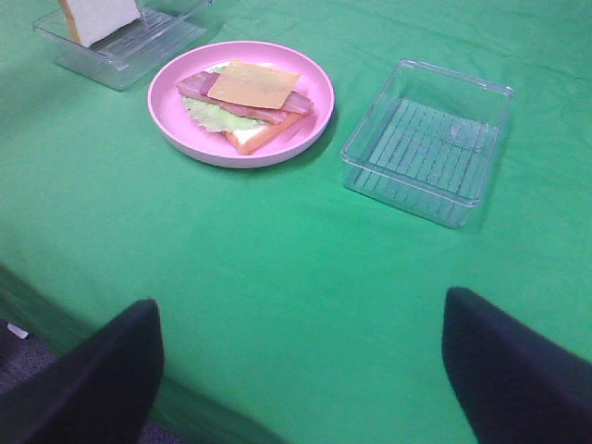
<question>Tell me the distance from the viewpoint to point column 537, row 59.
[A] 632 millimetres [B] 399 millimetres [C] 1586 millimetres [D] 1001 millimetres</question>
<answer>A</answer>
<question>For this image, determine the depth of point column 428, row 203.
[A] 2298 millimetres [B] 761 millimetres [C] 438 millimetres [D] 1322 millimetres</question>
<answer>C</answer>
<question>How far back from the lens is the plate seen at column 177, row 121?
[A] 128 millimetres [B] 255 millimetres [C] 64 millimetres [D] 508 millimetres</question>
<answer>D</answer>
<question>Checking: how far is point column 480, row 23 from my camera right now?
[A] 690 millimetres [B] 372 millimetres</question>
<answer>A</answer>
<question>How far off is point column 135, row 207 from whoever took this picture?
[A] 215 millimetres [B] 441 millimetres</question>
<answer>B</answer>
